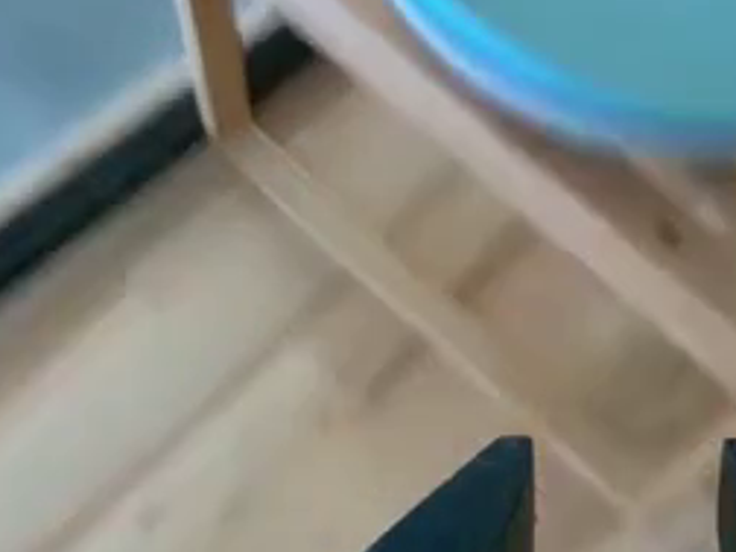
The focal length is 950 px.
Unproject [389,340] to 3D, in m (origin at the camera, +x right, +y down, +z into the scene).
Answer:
(0.011, 0.028, 0.414)

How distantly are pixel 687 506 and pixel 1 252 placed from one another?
0.987ft

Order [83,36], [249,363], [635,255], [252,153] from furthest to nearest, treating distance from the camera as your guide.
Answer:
[83,36], [252,153], [249,363], [635,255]

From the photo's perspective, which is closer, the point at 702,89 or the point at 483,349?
the point at 702,89

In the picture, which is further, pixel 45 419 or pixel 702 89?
pixel 45 419

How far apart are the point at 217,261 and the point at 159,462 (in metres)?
0.09

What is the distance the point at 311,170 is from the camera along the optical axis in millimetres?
448

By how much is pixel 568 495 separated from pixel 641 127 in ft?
0.65

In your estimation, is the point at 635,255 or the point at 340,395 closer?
the point at 635,255

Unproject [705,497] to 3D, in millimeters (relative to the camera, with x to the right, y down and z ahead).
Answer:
(144, 95, 384)

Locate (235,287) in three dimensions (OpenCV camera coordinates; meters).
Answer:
(-0.054, 0.005, 0.423)

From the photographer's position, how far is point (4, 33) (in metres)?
1.53

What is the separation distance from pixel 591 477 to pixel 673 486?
0.04 meters

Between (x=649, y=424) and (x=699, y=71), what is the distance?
193 mm

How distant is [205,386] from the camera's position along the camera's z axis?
1.322 feet

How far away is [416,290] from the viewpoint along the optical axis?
0.42 m

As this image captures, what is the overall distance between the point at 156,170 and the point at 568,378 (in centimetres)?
20.3

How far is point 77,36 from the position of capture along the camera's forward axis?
1532 mm

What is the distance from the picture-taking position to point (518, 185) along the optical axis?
268 mm

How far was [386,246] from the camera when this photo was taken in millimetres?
429

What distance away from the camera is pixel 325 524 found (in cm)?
37.9

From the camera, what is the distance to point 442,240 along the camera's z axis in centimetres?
43.5

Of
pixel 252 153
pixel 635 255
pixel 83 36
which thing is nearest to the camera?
pixel 635 255
